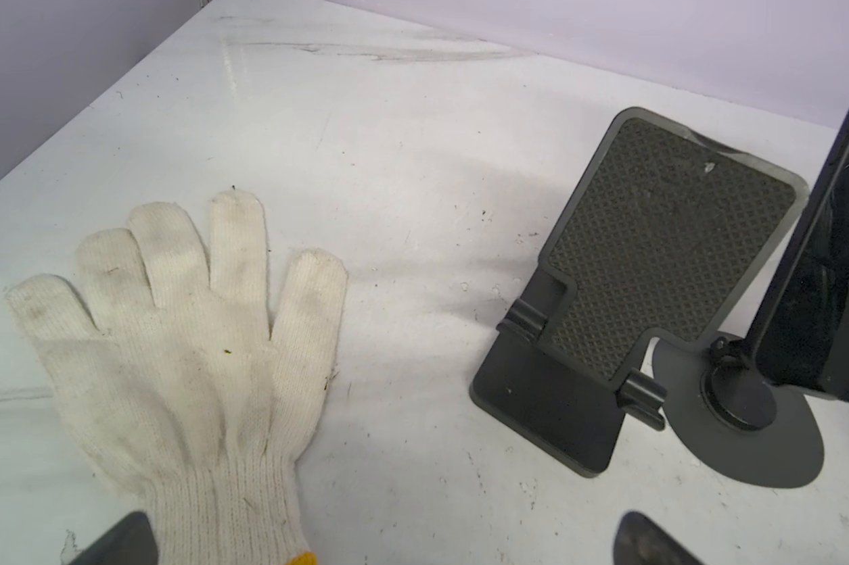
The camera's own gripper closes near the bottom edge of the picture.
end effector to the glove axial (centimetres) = 10.0
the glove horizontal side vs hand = left
